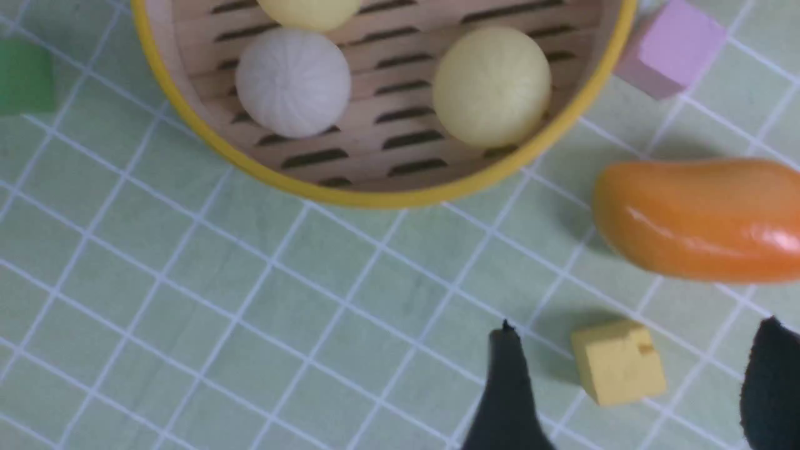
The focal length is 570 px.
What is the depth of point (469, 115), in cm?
26.7
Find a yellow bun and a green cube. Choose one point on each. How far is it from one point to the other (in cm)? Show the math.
Yellow bun: pixel (492, 79), depth: about 26.2 cm
Green cube: pixel (26, 61), depth: about 29.5 cm
Offset across the image: about 23.8 cm
Depth offset = 29.5 - 26.2 = 3.3 cm
Total distance = sqrt(offset across the image^2 + depth offset^2) = sqrt(23.8^2 + 3.3^2) = 24.0 cm
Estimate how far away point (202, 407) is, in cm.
32.7
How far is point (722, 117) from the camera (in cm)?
31.6
